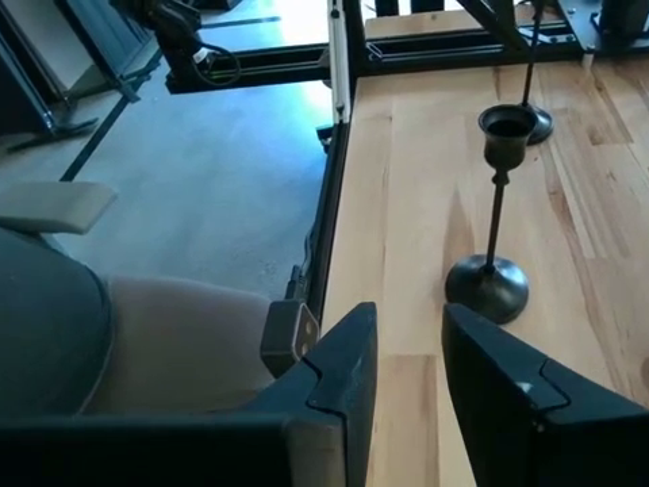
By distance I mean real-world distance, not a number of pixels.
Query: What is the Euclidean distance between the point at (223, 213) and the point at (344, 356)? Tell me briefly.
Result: About 68.4 inches apart.
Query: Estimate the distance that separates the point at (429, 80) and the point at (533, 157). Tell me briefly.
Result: Straight line: 7.9 inches.
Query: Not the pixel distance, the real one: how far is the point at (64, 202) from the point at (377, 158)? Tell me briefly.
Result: Looks like 20.4 inches.
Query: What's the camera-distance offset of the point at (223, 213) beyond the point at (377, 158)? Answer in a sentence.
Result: It's 49.7 inches farther away.
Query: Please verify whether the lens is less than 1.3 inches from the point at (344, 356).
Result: nope
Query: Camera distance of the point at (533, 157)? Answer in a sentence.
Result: It's 17.7 inches away.
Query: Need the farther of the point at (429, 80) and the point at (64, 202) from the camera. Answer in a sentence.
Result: The point at (64, 202) lies farther out.
